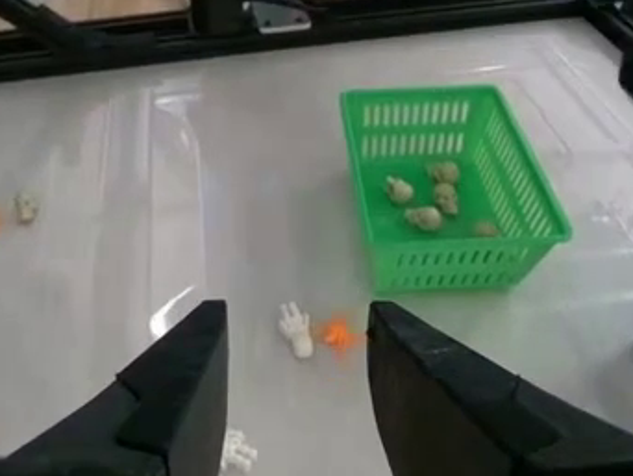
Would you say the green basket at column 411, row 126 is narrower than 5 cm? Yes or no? No.
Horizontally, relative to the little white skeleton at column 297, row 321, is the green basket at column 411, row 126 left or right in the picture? Right.
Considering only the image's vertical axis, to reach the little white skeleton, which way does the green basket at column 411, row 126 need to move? Down.
